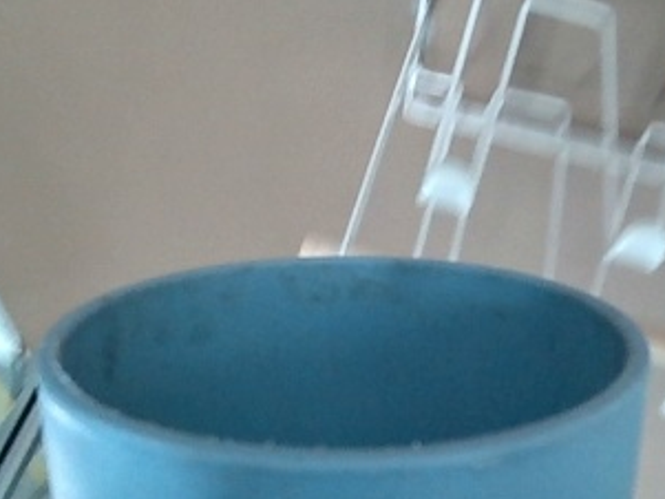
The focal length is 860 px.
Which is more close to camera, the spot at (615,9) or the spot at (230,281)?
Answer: spot at (230,281)
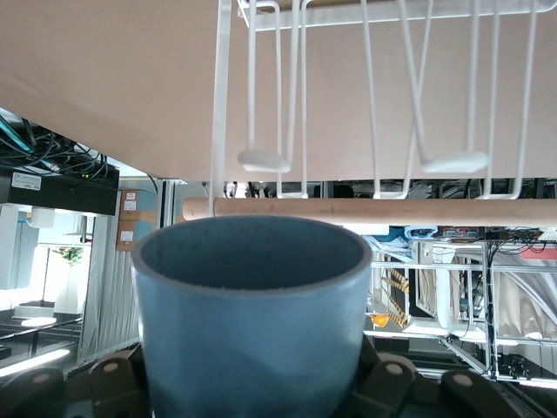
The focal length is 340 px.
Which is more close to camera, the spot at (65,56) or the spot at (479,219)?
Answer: spot at (479,219)
